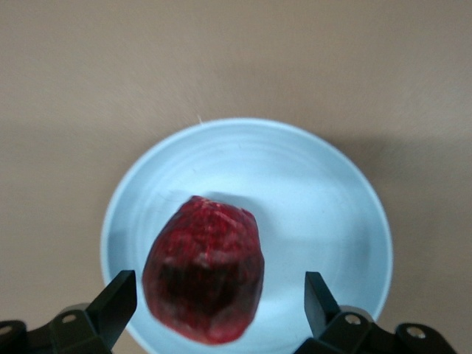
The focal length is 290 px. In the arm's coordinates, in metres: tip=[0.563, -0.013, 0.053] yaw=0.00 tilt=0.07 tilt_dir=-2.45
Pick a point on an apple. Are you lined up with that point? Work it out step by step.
Apple: at (206, 276)
Spot straight below the gripper: (220, 288)
Offset right in the image ≈ -0.003 m
Offset up in the image ≈ 0.021 m
Image right, in the arm's axes = (cos(yaw), sin(yaw)) = (cos(0.00), sin(0.00)) = (1.000, 0.000)
Image up, in the arm's axes = (-sin(yaw), cos(yaw)) = (0.000, 1.000)
Move = offset right · image right + offset up · image up = -0.003 · (1.000, 0.000) + 0.021 · (0.000, 1.000) = (-0.003, 0.021) m
Target = tip + move = (0.563, -0.013) + (-0.003, 0.021) = (0.560, 0.008) m
Distance to move = √((-0.003)² + 0.021²) = 0.021 m
Lined up (within 0.02 m)? 0.021 ≥ 0.02, so no
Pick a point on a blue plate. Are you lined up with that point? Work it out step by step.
Blue plate: at (332, 199)
Spot straight below the gripper: (220, 288)
Offset right in the image ≈ 0.075 m
Offset up in the image ≈ 0.042 m
Image right, in the arm's axes = (cos(yaw), sin(yaw)) = (cos(0.00), sin(0.00)) = (1.000, 0.000)
Image up, in the arm's axes = (-sin(yaw), cos(yaw)) = (0.000, 1.000)
Move = offset right · image right + offset up · image up = 0.075 · (1.000, 0.000) + 0.042 · (0.000, 1.000) = (0.075, 0.042) m
Target = tip + move = (0.563, -0.013) + (0.075, 0.042) = (0.638, 0.029) m
Distance to move = √(0.075² + 0.042²) = 0.086 m
Lined up (within 0.02 m)? 0.086 ≥ 0.02, so no
